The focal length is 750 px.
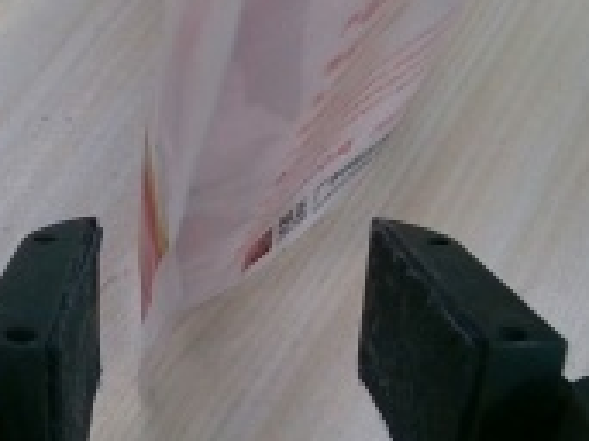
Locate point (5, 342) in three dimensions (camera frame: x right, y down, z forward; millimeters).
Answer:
(-30, 13, 73)

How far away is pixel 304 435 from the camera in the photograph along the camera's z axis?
0.509ft

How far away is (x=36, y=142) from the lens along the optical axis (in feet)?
0.568

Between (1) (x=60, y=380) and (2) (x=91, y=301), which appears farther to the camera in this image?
(2) (x=91, y=301)

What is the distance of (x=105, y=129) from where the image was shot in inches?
7.04

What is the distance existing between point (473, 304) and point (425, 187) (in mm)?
107

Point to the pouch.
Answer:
(301,94)

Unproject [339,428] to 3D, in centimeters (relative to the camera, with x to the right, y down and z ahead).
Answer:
(0.9, 4.4, 15.8)

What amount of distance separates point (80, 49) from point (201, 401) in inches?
3.74

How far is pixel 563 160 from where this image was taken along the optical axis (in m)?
0.204

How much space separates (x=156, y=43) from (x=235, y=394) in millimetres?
94

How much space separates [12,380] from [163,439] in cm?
8.0

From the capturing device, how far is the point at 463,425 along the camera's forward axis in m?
0.080

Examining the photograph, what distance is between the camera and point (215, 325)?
16.2 cm

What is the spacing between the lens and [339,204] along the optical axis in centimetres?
18.3

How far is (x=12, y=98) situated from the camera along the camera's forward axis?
177mm

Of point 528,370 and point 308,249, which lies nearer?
point 528,370

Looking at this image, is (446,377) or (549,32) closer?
(446,377)
